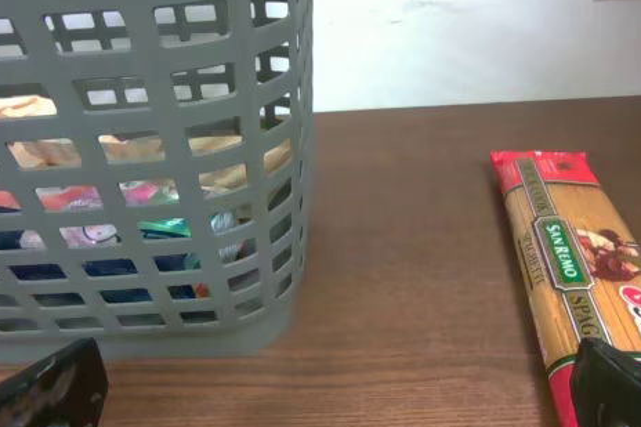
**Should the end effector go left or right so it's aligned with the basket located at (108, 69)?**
left

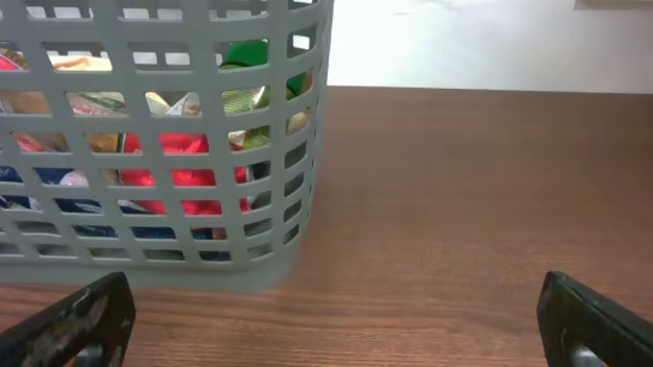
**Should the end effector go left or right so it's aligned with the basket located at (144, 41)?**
left

